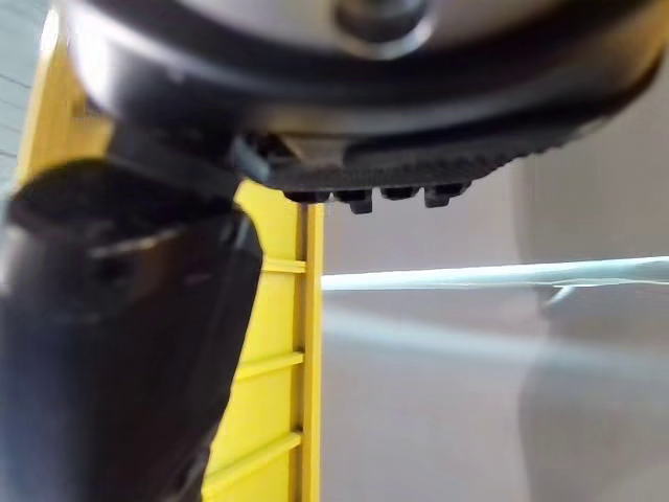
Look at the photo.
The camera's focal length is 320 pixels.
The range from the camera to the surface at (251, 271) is 3 inches.
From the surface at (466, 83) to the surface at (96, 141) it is 9 inches.
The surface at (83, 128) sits 7 inches from the camera.
